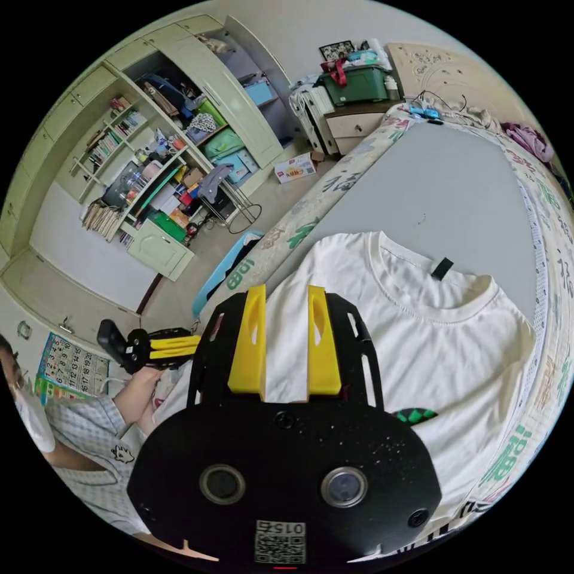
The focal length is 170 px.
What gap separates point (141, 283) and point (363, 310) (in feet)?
10.990

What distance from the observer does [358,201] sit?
1.236ft

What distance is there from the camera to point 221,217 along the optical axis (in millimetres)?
1792

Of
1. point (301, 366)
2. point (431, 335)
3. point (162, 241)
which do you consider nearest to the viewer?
point (431, 335)

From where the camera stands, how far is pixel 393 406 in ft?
0.566

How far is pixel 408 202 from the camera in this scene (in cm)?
30.5

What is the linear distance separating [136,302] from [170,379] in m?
3.113

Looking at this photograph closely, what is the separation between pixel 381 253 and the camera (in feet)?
0.914

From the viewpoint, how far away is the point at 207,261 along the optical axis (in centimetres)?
189.0

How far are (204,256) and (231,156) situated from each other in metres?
1.416

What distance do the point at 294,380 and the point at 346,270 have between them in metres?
0.216

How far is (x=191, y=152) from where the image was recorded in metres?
1.375

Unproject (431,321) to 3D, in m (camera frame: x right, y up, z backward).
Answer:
(0.216, -0.044, -0.194)

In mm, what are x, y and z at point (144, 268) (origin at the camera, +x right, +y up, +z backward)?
(-2350, 392, -2175)

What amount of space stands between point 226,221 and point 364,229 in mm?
2068

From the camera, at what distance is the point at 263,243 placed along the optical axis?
20.19 inches

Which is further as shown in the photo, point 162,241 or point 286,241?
point 162,241

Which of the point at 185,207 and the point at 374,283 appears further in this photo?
the point at 185,207

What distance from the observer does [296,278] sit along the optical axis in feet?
1.135

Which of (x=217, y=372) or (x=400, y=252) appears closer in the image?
(x=217, y=372)

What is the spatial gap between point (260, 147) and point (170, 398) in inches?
107.48

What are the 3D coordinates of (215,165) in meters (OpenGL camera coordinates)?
(-0.937, 1.646, -1.713)

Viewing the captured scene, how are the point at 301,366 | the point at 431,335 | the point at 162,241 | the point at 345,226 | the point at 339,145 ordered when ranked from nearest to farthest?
the point at 431,335 < the point at 301,366 < the point at 345,226 < the point at 339,145 < the point at 162,241
